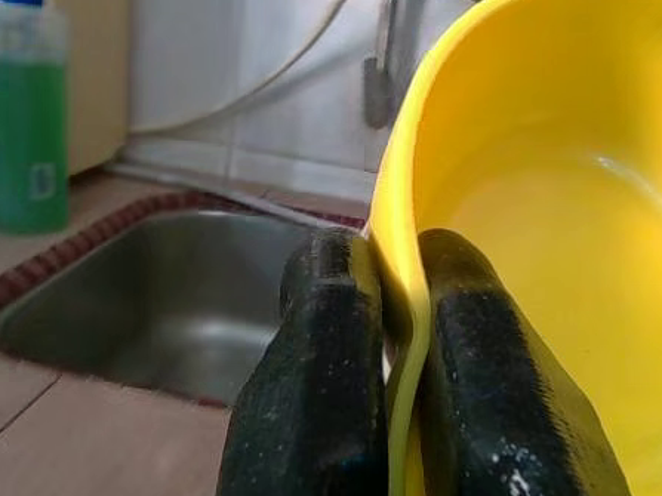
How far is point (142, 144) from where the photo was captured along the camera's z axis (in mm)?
703

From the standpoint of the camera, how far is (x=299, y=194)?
2.227 ft

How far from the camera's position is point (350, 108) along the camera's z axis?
65.3 cm

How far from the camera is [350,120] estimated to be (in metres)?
0.658

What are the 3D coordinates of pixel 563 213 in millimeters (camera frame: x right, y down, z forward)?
(58, -9, 149)

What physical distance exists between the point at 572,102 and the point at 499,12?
0.163ft

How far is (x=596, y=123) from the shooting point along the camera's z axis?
14.8 centimetres

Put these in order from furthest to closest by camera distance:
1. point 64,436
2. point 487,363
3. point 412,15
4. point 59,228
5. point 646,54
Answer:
point 412,15
point 59,228
point 64,436
point 646,54
point 487,363

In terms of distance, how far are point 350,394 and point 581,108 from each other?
0.114 m

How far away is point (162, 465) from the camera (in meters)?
0.270

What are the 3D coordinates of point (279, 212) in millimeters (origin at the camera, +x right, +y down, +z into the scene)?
(-54, -37, 620)

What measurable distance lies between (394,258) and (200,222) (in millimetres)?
556

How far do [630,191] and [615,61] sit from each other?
36 mm

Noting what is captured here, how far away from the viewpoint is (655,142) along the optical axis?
15.0cm

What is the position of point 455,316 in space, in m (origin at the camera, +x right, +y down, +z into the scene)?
(0.015, 0.008, 0.070)

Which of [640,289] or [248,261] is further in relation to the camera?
[248,261]

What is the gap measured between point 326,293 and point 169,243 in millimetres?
555

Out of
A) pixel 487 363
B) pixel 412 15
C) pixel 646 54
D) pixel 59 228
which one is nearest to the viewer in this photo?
pixel 487 363

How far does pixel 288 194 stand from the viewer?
2.210 feet

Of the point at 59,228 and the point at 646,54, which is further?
the point at 59,228

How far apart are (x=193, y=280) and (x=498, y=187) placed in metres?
0.523

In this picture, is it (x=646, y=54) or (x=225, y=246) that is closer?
(x=646, y=54)

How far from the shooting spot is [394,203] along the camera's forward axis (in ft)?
0.271
